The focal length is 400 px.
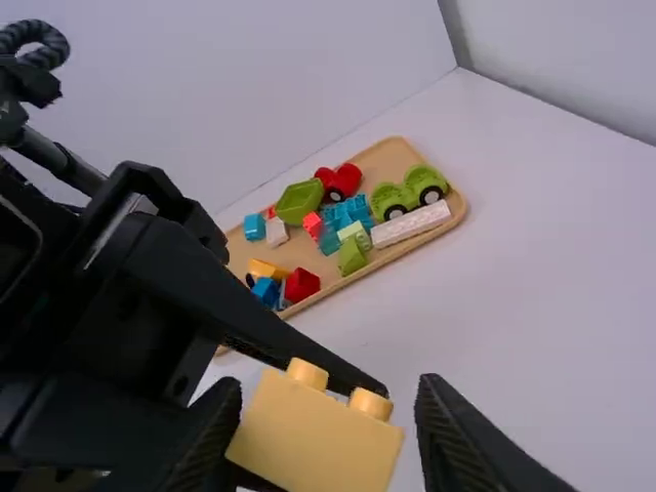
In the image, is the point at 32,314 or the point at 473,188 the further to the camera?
the point at 473,188

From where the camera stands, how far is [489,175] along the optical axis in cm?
49.1

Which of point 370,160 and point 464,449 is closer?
point 464,449

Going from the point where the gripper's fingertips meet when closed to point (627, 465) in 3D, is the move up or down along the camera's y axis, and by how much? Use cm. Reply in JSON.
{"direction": "down", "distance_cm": 9.5}

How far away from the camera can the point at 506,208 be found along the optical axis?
1.436 ft

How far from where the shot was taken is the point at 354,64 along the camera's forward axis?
0.707 meters

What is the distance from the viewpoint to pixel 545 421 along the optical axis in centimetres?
27.7

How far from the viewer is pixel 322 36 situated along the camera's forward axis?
67.2 centimetres

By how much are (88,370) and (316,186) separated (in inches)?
19.47

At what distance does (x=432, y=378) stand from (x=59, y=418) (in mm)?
86

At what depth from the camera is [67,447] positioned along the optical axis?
0.302 feet

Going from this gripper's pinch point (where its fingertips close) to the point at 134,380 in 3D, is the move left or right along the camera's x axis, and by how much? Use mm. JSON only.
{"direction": "left", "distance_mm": 54}

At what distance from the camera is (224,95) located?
69.0 cm

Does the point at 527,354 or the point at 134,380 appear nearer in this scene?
the point at 134,380

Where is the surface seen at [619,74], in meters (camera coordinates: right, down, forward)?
(0.314, -0.191, 0.430)

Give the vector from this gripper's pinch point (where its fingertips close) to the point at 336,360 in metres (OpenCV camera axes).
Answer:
(0.001, -0.005, 0.015)

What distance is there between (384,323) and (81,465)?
33.5 centimetres

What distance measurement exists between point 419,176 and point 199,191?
45.2 centimetres

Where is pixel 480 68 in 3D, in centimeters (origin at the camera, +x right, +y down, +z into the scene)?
(27.5, -33.2, 72.6)

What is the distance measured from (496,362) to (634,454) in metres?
0.102

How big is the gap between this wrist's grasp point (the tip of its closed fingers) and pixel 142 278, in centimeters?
5.7

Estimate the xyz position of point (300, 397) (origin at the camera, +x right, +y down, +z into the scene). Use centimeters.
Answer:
(-0.6, 3.1, 8.4)

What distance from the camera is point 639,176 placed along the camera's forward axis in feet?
1.263

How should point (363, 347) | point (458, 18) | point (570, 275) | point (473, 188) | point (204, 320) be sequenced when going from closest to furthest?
point (204, 320), point (570, 275), point (363, 347), point (473, 188), point (458, 18)

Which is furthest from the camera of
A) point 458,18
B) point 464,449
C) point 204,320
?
point 458,18

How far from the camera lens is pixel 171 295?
0.104 metres

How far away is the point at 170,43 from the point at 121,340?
658 millimetres
